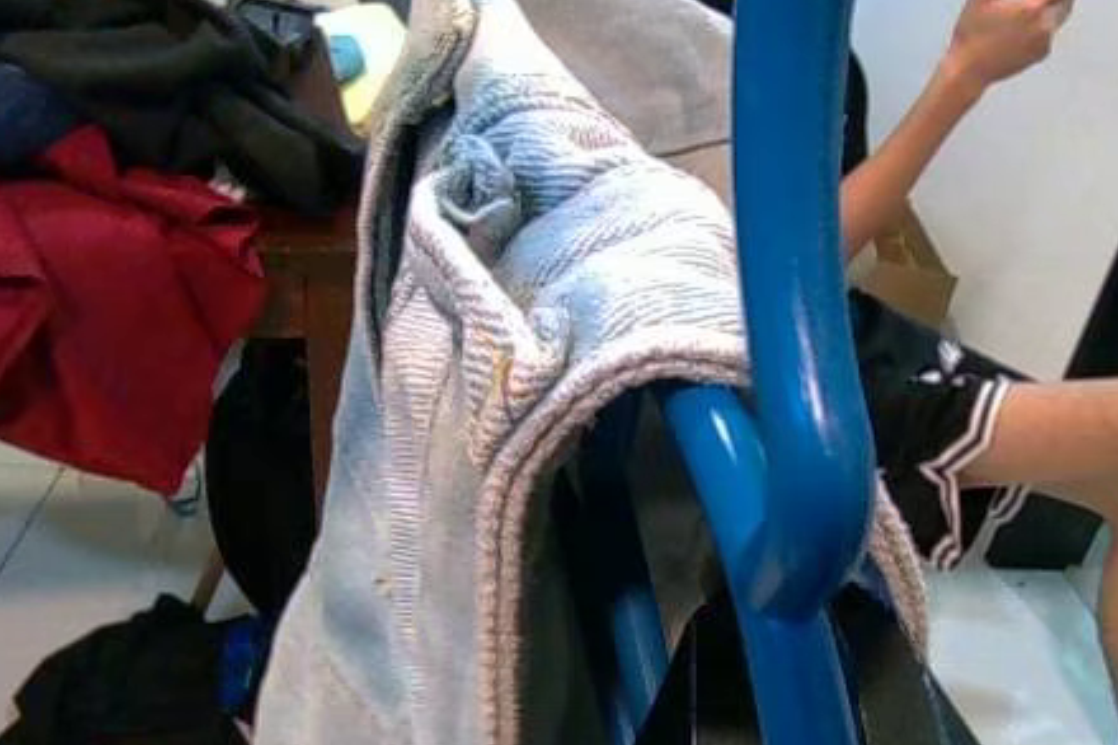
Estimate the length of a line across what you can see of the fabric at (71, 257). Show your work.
Real span ~ 22.2 cm
Edges: (31, 451), (98, 130)
Span in pixels = sqrt((98 - 31)**2 + (451 - 130)**2) = 328 px
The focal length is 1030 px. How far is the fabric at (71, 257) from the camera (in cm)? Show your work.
Distance from the camera = focal length * real span / span in pixels = 1030 * 22.2 / 328 = 69.7 cm
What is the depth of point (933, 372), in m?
1.073
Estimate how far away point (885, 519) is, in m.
0.086
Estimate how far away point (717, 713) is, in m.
0.075
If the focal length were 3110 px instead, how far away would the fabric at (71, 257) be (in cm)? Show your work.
Distance from the camera = focal length * real span / span in pixels = 3110 * 22.2 / 328 = 210.5 cm
